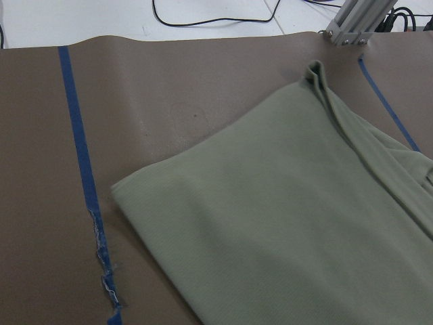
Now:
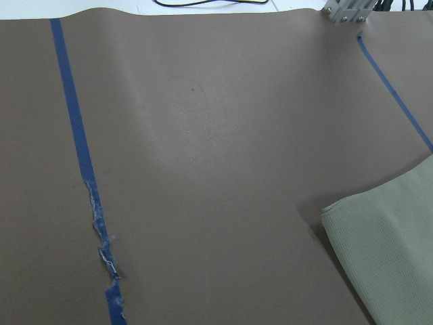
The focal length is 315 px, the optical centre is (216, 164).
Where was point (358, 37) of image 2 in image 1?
[360, 60]
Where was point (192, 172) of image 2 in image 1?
[193, 199]
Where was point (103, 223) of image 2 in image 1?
[106, 252]
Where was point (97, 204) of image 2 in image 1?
[100, 233]
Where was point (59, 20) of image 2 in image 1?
[66, 48]
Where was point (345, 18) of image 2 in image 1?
[346, 41]
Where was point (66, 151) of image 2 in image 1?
[72, 179]
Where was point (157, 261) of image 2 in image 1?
[158, 290]
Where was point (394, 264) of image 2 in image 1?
[392, 292]
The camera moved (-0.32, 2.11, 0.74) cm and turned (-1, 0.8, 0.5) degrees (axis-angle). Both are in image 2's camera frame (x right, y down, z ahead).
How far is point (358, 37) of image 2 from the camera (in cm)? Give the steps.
Match in image 1: (360, 60)
Lens distortion: small
Without the rotation = (360, 60) rotated by (1, -0.8, -0.5) degrees = (355, 53)
Shift in y = 53 − 37 = 16 px
Pixels from centre = 53 − 164 = -111 px
Depth = (focal length × move down − pixels from centre × move ahead) / shift = (315 × 2.11 − (-111) × 0.74) / 16 = (664.65 − (-82.14)) / 16 = 746.79 / 16 = 46.7 cm
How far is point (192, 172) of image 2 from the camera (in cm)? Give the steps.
Match in image 1: (193, 199)
Lens distortion: small
Without the rotation = (193, 199) rotated by (1, -0.8, -0.5) degrees = (189, 194)
Shift in y = 194 − 172 = 22 px
Pixels from centre = 194 − 164 = 30 px
Depth = (focal length × move down − pixels from centre × move ahead) / shift = (315 × 2.11 − 30 × 0.74) / 22 = (664.65 − 22.2) / 22 = 642.45 / 22 = 29.2 cm
